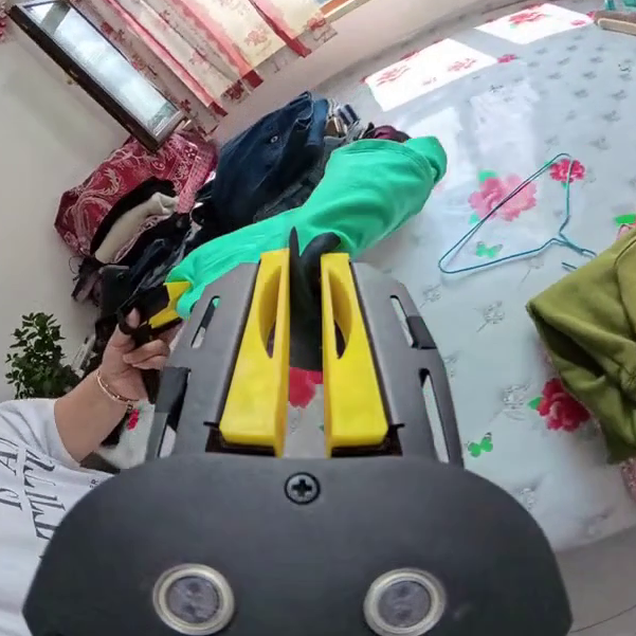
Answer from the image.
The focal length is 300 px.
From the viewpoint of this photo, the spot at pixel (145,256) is 105.1 cm away.
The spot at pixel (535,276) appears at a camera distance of 47.1 cm.
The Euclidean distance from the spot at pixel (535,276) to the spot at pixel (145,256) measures 125.8 cm.
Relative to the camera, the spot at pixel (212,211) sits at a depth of 89.5 cm.
